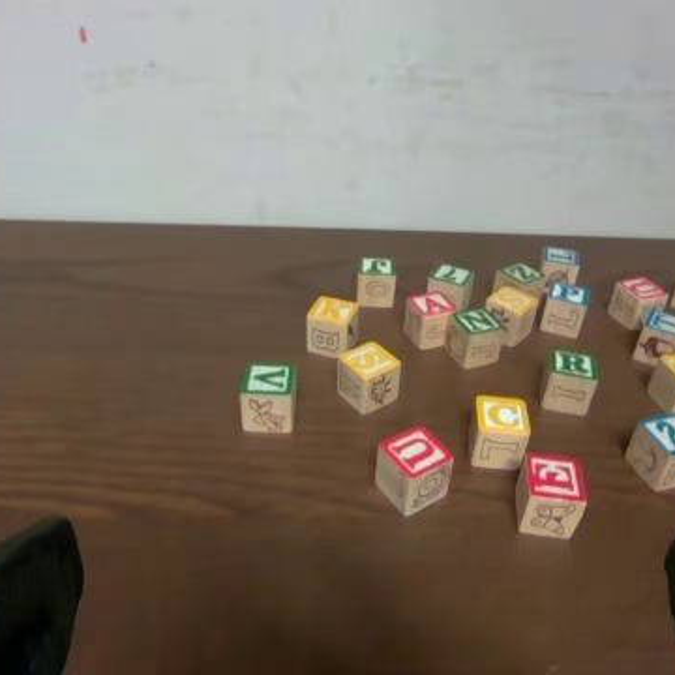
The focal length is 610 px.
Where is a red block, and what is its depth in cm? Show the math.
Location: (554, 492)
Endpoints: (546, 537), (556, 457)
Size in pixels = √((556 - 546)² + (537 - 457)²) = 81 px
True size ≈ 4.2 cm
Distance = focal length · true size / size in pixels = 610 · 4.2 / 81 = 31.6 cm
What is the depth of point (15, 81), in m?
0.524
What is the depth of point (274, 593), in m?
0.286
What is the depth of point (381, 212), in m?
0.608
